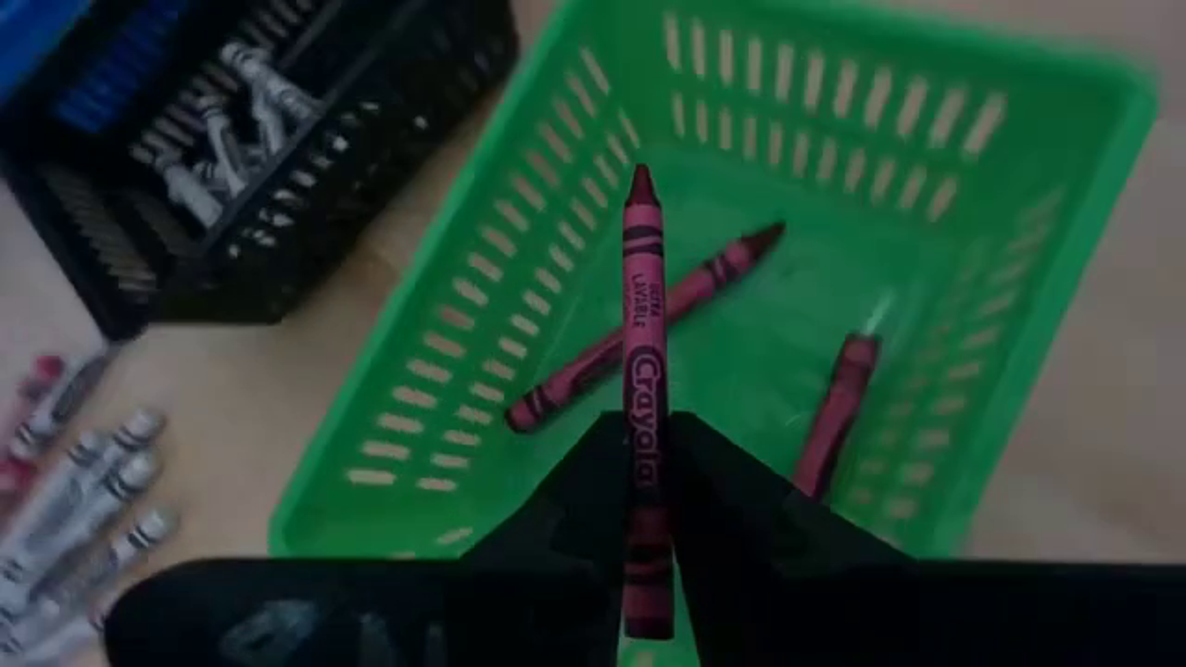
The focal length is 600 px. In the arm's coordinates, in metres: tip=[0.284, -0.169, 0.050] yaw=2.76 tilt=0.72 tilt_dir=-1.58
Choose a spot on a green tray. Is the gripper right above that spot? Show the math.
Green tray: pixel (933, 139)
Spot straight below the gripper: (698, 470)
Error right in the picture ≈ 0.060 m
Error up in the picture ≈ 0.065 m
Picture right, in the arm's axes = (cos(yaw), sin(yaw)) = (cos(2.76), sin(2.76)) = (-0.928, 0.372)
Picture up, in the arm's axes = (-sin(yaw), cos(yaw)) = (-0.372, -0.928)
Move = error right * picture right + error up * picture up = 0.060 * (-0.928, 0.372) + 0.065 * (-0.372, -0.928) = (-0.080, -0.038) m
Goal = tip + move = (0.284, -0.169) + (-0.080, -0.038) = (0.204, -0.207) m
Length of the move = sqrt((-0.080)^2 + (-0.038)^2) = 0.089 m
Lined up (within 0.02 m)? 0.089 >= 0.02, so no
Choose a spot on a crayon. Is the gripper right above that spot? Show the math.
Crayon: pixel (553, 395)
Spot straight below the gripper: (698, 470)
Error right in the picture ≈ -0.036 m
Error up in the picture ≈ 0.020 m
Picture right, in the arm's axes = (cos(yaw), sin(yaw)) = (cos(2.76), sin(2.76)) = (-0.928, 0.372)
Picture up, in the arm's axes = (-sin(yaw), cos(yaw)) = (-0.372, -0.928)
Move = error right * picture right + error up * picture up = -0.036 * (-0.928, 0.372) + 0.020 * (-0.372, -0.928) = (0.026, -0.032) m
Goal = tip + move = (0.284, -0.169) + (0.026, -0.032) = (0.310, -0.201) m
Length of the move = sqrt(0.026^2 + (-0.032)^2) = 0.041 m
Lined up (within 0.02 m)? 0.041 >= 0.02, so no
